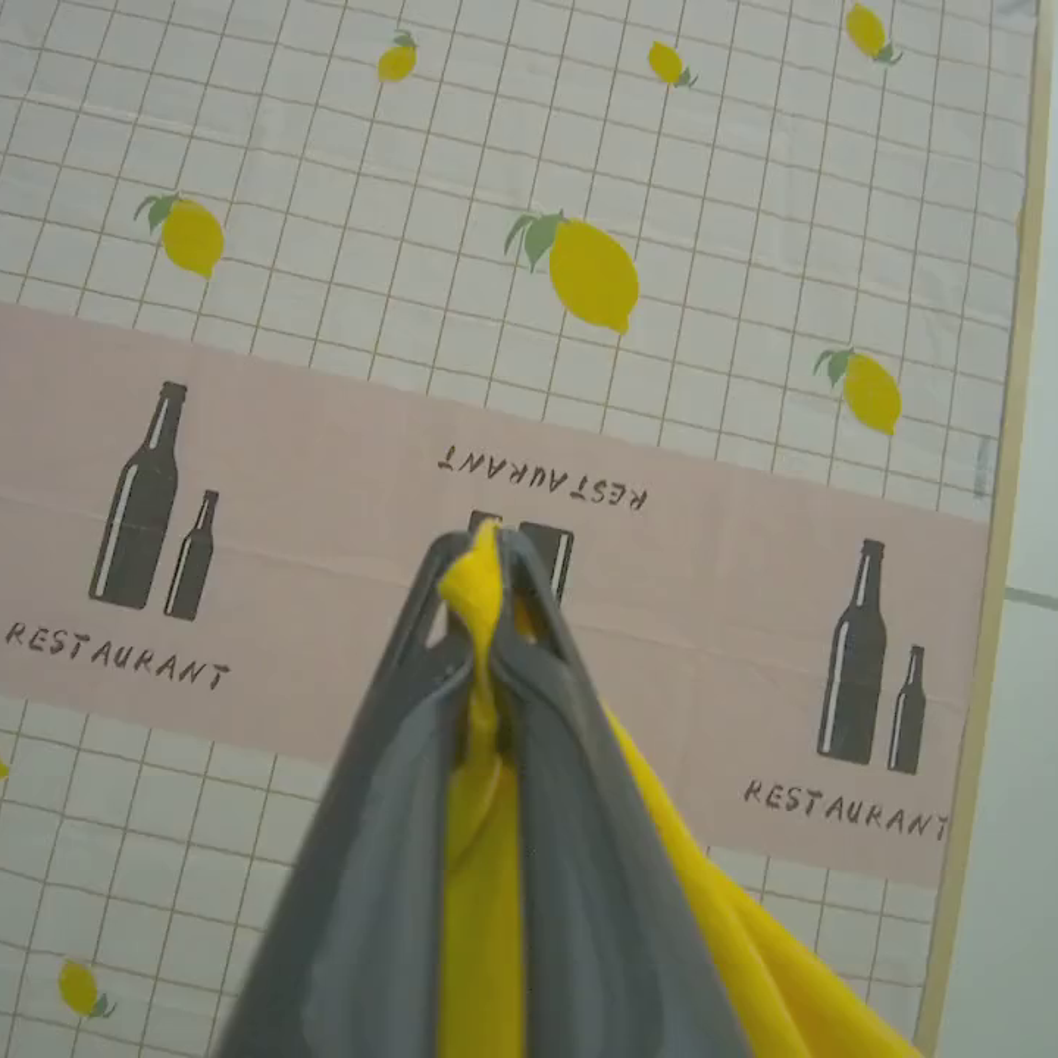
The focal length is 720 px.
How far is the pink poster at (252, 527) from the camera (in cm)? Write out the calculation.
True span ≈ 30.0 cm
Edges: (206, 734), (288, 367)
Span in the image = √((288 - 206)² + (734 - 367)²) = 376 px
Distance from the camera = focal length · true span / span in the image = 720 · 30.0 / 376 = 57.4 cm
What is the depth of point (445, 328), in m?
0.599
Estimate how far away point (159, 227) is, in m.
0.599
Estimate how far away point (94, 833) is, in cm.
54.2
